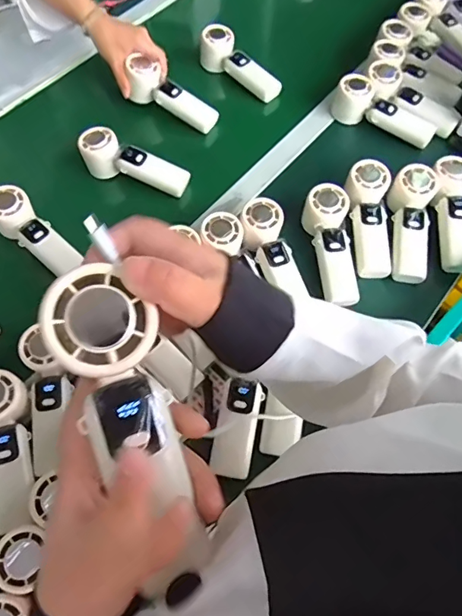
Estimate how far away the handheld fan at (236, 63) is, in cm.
78.9
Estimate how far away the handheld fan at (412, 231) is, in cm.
64.4
